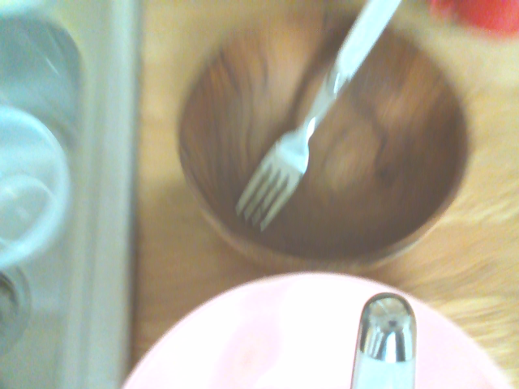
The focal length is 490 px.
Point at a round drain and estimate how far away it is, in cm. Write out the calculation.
Location: (15, 299)
Endpoints: (15, 268), (15, 343)
Apparent span = 343 - 268 = 75 px
Physical span: about 4.8 cm
Depth = focal length * physical span / apparent span = 490 * 4.8 / 75 = 31.4 cm
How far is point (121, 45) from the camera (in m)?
0.391
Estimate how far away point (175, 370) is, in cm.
24.9
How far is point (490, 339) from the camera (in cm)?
30.6
